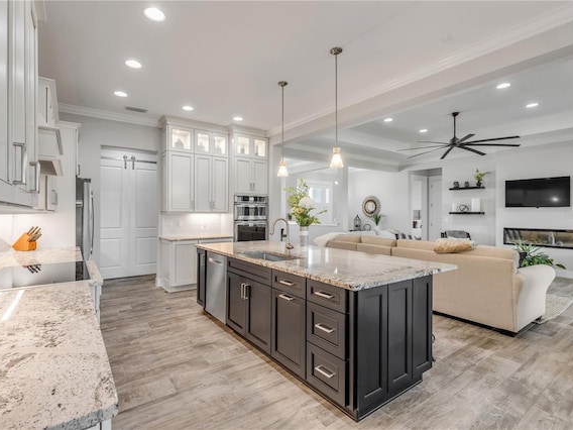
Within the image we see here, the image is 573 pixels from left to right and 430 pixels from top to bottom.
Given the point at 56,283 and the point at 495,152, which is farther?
the point at 495,152

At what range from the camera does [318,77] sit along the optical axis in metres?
3.60

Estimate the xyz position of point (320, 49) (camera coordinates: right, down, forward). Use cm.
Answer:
(33, -162, 300)

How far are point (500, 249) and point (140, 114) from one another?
17.6 ft

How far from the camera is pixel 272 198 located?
5932mm

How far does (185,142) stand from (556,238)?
7.42 meters

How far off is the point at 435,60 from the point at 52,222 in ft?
14.4

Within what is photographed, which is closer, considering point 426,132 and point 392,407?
point 392,407

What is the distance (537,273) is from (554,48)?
224 cm

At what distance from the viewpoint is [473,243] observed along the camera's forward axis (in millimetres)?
3598

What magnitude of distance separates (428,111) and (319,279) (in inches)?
172

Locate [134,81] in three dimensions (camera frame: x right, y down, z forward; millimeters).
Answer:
(-1857, -1632, 3660)

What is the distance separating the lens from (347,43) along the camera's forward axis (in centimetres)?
289

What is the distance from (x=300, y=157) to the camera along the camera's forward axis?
701cm

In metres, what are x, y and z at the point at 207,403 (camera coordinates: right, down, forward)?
(-0.55, 1.30, 2.08)

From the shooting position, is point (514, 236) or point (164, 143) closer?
point (164, 143)

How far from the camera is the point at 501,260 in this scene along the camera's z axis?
3.27 metres

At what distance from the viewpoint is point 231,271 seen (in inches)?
125

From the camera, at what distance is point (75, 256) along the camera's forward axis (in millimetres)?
2698

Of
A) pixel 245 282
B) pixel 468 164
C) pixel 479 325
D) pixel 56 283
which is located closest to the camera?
pixel 56 283

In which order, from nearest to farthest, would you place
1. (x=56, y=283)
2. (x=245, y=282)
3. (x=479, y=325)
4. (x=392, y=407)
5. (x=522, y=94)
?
(x=56, y=283), (x=392, y=407), (x=245, y=282), (x=479, y=325), (x=522, y=94)

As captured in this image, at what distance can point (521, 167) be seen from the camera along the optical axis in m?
6.69

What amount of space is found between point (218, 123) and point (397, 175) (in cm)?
650
